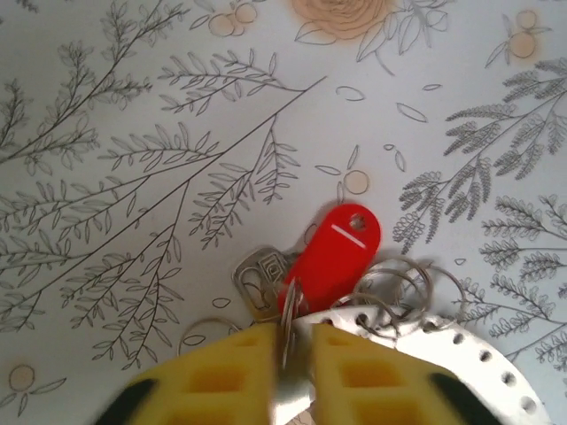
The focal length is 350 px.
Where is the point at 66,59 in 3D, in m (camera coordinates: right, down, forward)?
(-0.080, -0.056, 0.124)

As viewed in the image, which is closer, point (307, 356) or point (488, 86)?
point (307, 356)

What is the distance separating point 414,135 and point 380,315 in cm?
6.8

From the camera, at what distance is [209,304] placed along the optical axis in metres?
0.120

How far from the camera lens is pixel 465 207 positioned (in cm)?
13.0

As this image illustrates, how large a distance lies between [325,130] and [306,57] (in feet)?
0.096

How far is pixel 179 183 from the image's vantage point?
0.404 ft

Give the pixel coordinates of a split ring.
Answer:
[289,305]

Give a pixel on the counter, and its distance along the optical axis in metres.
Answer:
(133, 133), 0.123 metres

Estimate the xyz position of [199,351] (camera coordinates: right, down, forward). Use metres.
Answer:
(-0.019, 0.030, 0.074)

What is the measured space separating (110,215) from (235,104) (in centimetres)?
6.0

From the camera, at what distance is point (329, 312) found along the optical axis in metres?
0.116

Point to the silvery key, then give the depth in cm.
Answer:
(259, 279), 12.2 cm

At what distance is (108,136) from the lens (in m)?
0.123

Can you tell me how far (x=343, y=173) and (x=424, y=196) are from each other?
1.26 inches

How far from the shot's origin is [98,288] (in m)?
0.118

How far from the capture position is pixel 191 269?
12.1 cm

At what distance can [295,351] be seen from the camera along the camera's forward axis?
0.367 ft
